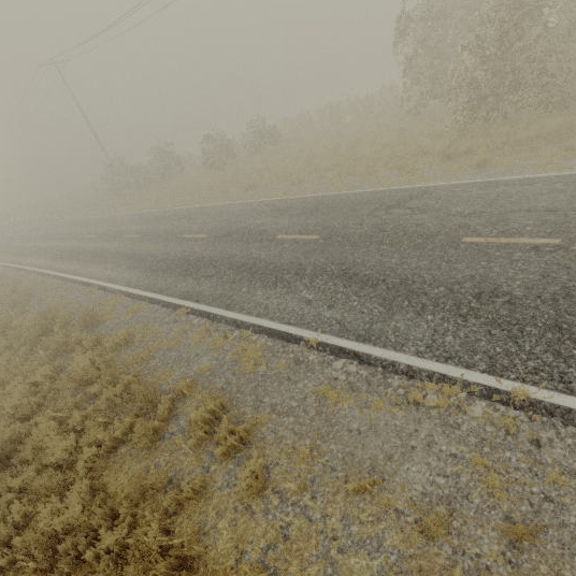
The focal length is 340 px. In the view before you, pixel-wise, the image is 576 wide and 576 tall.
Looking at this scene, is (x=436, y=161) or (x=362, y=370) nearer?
(x=362, y=370)

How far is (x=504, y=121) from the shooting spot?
13.1 meters

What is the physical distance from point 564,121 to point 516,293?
8.40 metres

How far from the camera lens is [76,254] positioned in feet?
65.3

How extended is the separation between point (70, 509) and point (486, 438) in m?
6.20

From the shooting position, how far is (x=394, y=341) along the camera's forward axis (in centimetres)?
601

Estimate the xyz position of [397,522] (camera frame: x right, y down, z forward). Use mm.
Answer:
(1270, 2732, 3914)

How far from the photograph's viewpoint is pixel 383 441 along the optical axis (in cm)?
478

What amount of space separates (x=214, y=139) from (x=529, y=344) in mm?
27476

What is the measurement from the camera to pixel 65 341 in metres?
10.8

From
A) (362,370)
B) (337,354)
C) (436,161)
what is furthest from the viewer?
(436,161)

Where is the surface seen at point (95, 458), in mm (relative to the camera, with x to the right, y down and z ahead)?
(-3512, 3110, 6302)

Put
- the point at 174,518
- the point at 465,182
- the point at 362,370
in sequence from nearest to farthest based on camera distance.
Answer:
1. the point at 174,518
2. the point at 362,370
3. the point at 465,182

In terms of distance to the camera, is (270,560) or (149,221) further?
(149,221)

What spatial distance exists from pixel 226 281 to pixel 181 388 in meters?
4.04

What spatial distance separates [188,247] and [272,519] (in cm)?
1118

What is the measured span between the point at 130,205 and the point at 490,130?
26.3 m

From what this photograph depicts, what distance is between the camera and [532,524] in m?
3.22

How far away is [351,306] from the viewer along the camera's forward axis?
7180 millimetres

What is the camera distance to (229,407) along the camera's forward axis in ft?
20.8

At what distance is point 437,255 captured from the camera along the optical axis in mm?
7519

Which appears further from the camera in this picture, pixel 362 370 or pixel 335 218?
pixel 335 218
